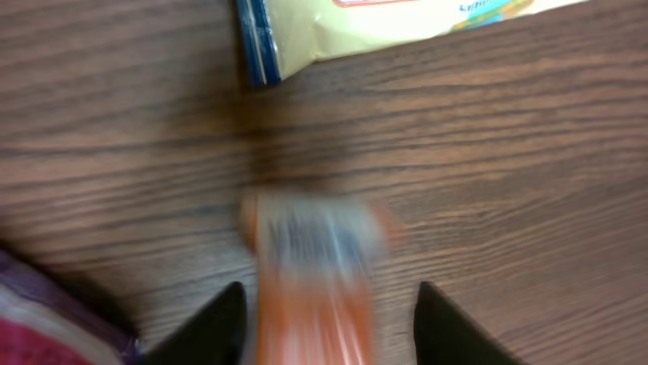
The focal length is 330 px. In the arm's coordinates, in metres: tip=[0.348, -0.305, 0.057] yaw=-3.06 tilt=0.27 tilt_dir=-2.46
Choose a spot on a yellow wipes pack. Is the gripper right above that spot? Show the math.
Yellow wipes pack: pixel (300, 31)
Where the gripper would land: (302, 243)
Error right in the image ≈ 0.001 m
Error up in the image ≈ 0.076 m
Image right, in the arm's axes = (cos(yaw), sin(yaw)) = (cos(-3.06), sin(-3.06)) = (-0.997, -0.082)
Image up, in the arm's axes = (-sin(yaw), cos(yaw)) = (0.082, -0.997)
Move = error right × image right + error up × image up = 0.001 × (-0.997, -0.082) + 0.076 × (0.082, -0.997) = (0.005, -0.076) m
Goal = tip + move = (0.348, -0.305) + (0.005, -0.076) = (0.353, -0.381) m
Length of the move = √(0.005² + (-0.076)²) = 0.076 m
Lined up (within 0.02 m)? 0.076 ≥ 0.02, so no
